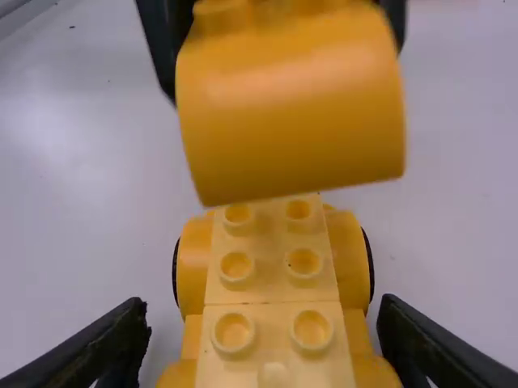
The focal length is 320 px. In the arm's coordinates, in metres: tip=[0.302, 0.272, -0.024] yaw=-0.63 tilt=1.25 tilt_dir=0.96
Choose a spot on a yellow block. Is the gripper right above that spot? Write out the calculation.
Yellow block: pixel (290, 96)
Where the gripper would land: (262, 313)
Offset right in the picture ≈ 0.008 m
Offset up in the picture ≈ -0.003 m
Picture right, in the arm's axes = (cos(yaw), sin(yaw)) = (cos(-0.63), sin(-0.63)) = (0.808, -0.589)
Picture up, in the arm's axes = (-sin(yaw), cos(yaw)) = (0.589, 0.808)
Move = offset right · picture right + offset up · picture up = 0.008 · (0.808, -0.589) + (-0.003) · (0.589, 0.808) = (0.005, -0.007) m
Goal = tip + move = (0.302, 0.272) + (0.005, -0.007) = (0.307, 0.265) m
Length of the move = √(0.005² + (-0.007)²) = 0.009 m
Lined up (within 0.02 m)? 0.009 < 0.02, so yes
